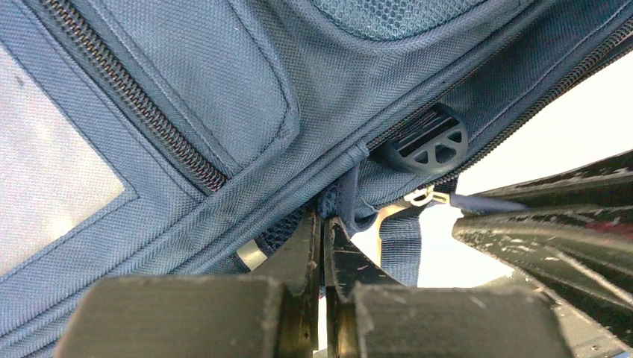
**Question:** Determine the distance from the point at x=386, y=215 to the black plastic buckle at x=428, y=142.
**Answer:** Estimated: 4.7 cm.

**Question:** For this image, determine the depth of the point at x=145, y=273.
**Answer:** 11.4 cm, roughly.

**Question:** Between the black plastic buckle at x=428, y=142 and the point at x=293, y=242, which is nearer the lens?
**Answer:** The point at x=293, y=242 is nearer.

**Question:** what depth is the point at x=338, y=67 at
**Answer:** Around 10.3 cm.

